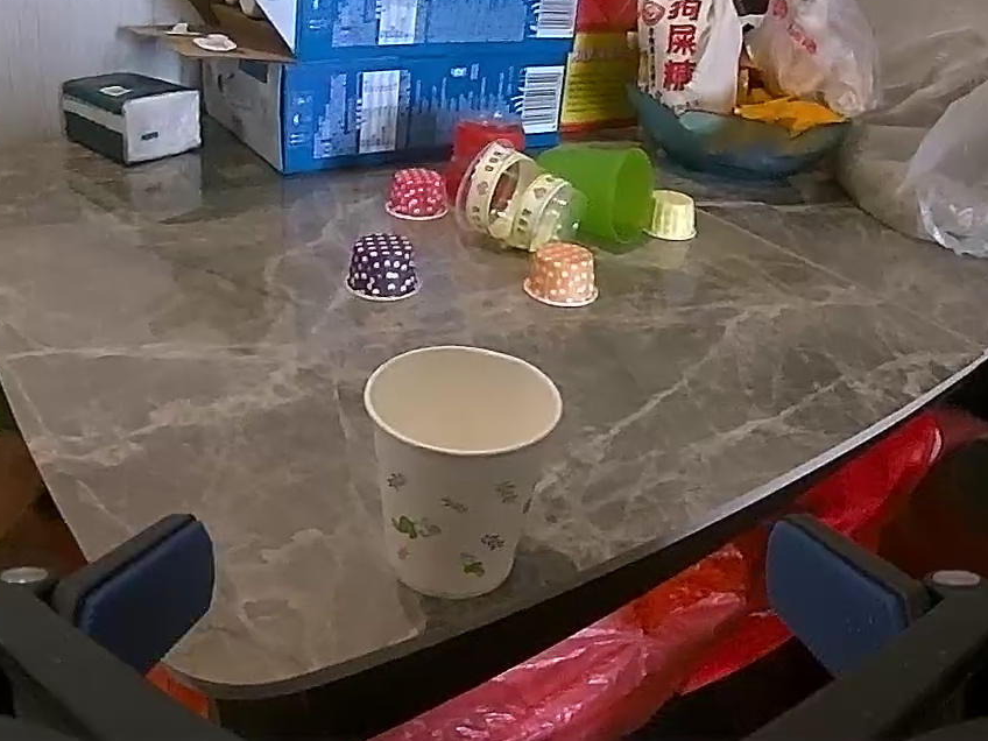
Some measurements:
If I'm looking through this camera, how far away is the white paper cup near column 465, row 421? From the viewpoint of this photo, the white paper cup near column 465, row 421 is 333 millimeters away.
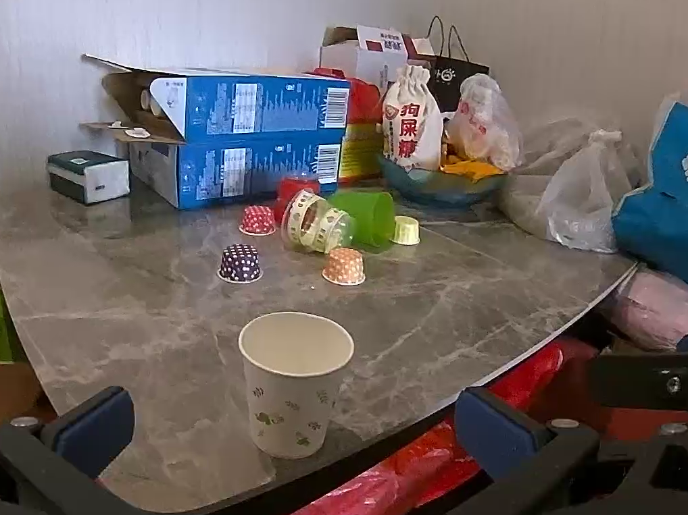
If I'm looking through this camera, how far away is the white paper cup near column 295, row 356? From the viewpoint of this photo, the white paper cup near column 295, row 356 is 330 millimeters away.
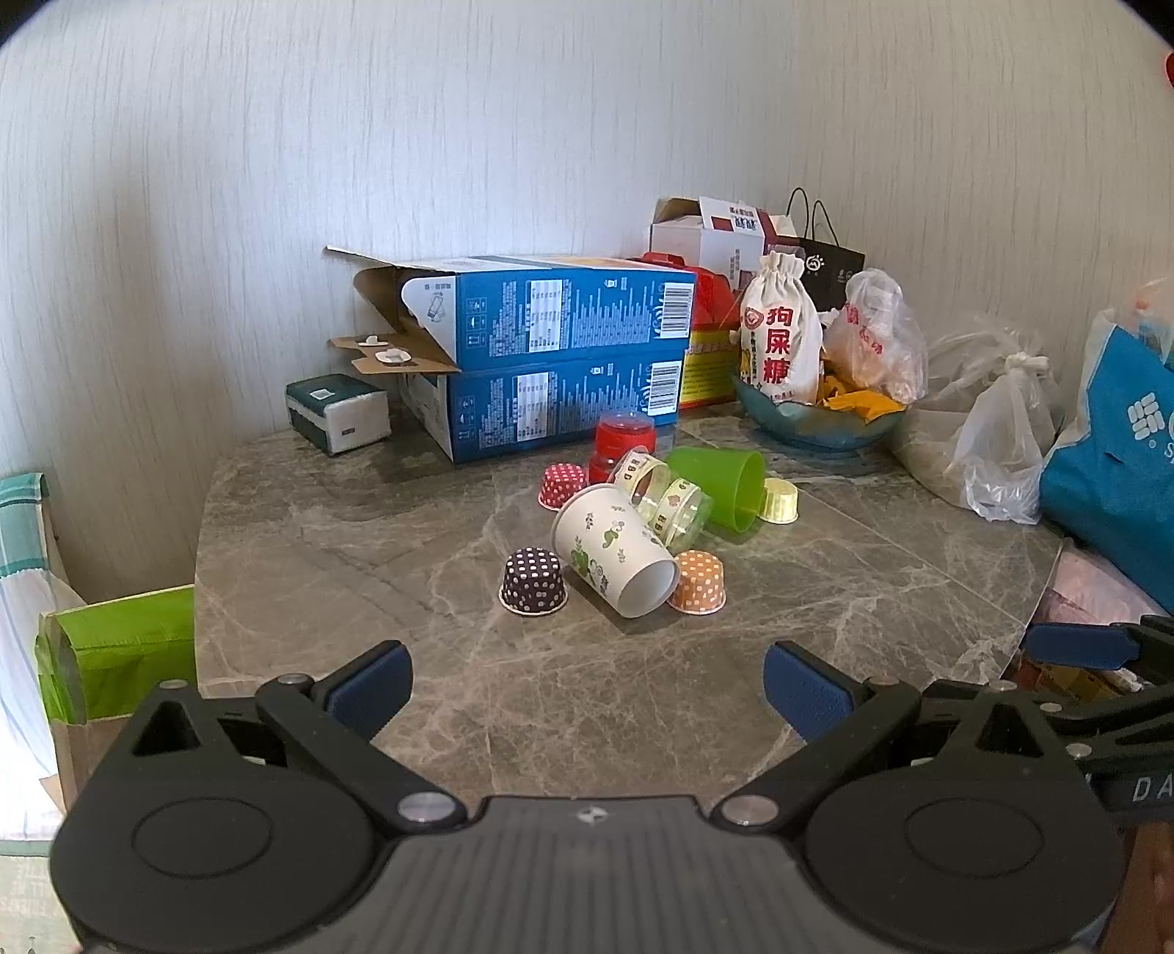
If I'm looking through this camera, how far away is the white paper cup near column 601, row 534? From the viewpoint of this photo, the white paper cup near column 601, row 534 is 369 millimeters away.
